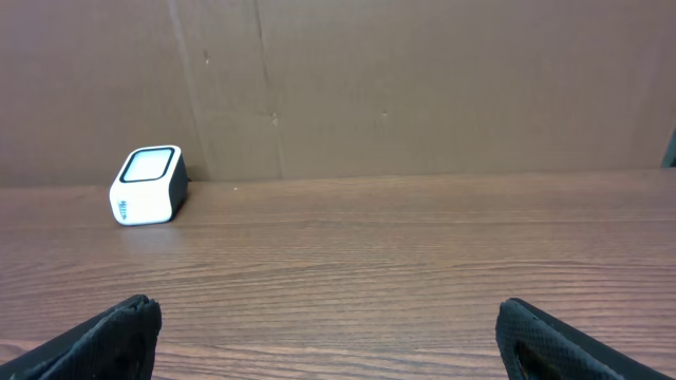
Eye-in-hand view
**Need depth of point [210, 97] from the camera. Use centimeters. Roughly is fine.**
That's 60cm.

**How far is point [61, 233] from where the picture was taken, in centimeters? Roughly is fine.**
Depth: 52cm.

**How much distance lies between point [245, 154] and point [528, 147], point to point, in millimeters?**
Somewhere around 500mm.

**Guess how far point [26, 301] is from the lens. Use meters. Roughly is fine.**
It's 0.39m away.

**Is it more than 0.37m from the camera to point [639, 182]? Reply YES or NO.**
YES.

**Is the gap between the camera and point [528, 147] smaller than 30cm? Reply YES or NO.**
NO.

